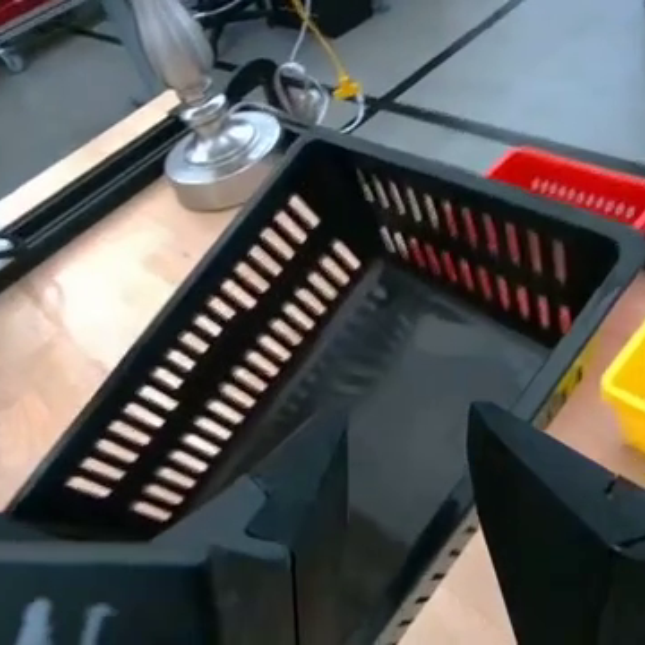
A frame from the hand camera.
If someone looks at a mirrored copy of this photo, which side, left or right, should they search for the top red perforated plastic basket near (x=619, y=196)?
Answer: left
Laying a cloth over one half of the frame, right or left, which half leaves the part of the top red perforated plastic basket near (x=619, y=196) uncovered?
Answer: left
